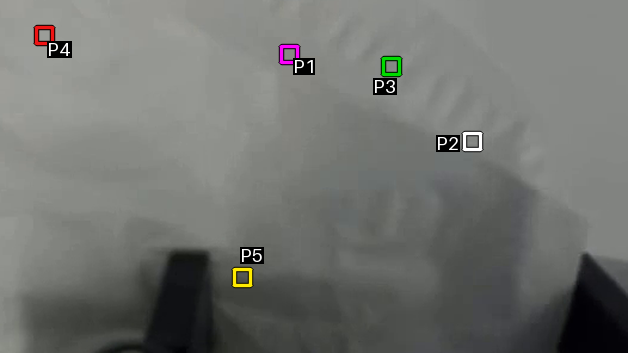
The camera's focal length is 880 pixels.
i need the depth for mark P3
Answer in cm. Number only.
18.4
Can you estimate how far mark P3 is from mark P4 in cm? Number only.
7.0
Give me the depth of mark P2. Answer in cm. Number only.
18.4
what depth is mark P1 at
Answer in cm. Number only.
17.8
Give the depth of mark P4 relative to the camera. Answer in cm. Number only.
16.8
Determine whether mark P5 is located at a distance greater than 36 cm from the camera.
no
